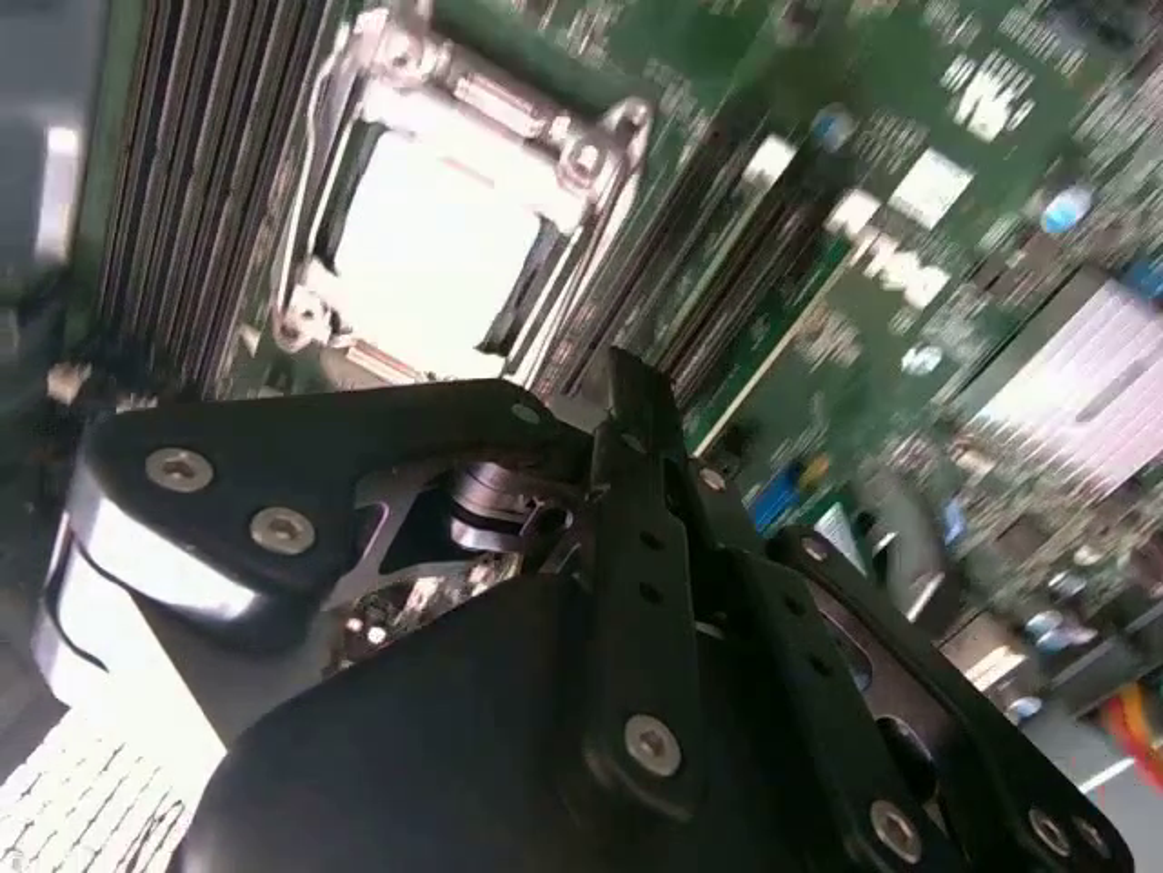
Query: What does the white label located at (934,182) measure across? In cm, please.
Result: 1.2
Query: Where along the depth axis is the white label located at (934,182), counting from the camera? In cm, please.
Result: 16.3
